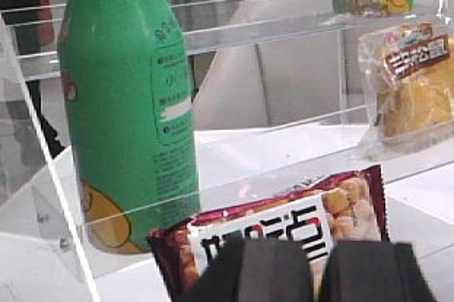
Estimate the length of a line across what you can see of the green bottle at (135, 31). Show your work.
Real size ≈ 6.1 cm
Opposite edges: (59, 43), (180, 25)
Apparent size = √((180 − 59)² + (43 − 25)²) = 122 px
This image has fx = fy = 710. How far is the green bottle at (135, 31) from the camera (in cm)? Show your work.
Distance = focal length × real size / apparent size = 710 × 6.1 / 122 = 35.5 cm
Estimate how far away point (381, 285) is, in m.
0.10
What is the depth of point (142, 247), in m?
0.38
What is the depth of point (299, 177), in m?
0.42
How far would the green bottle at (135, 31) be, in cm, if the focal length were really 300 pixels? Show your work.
Distance = focal length × real size / apparent size = 300 × 6.1 / 122 = 15.0 cm
